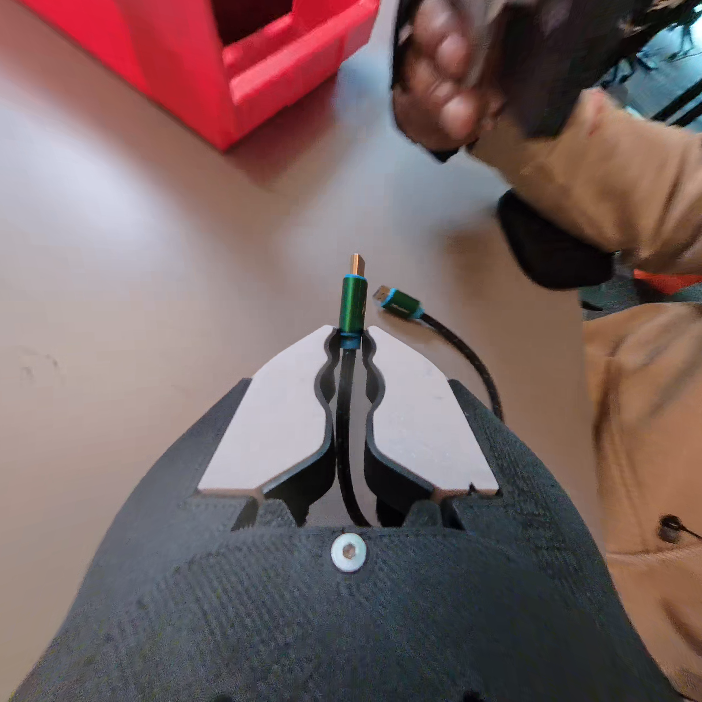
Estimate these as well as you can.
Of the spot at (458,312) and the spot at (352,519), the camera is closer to the spot at (352,519).
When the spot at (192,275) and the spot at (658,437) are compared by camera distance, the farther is the spot at (658,437).
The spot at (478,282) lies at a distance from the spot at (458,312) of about forty-five millimetres.
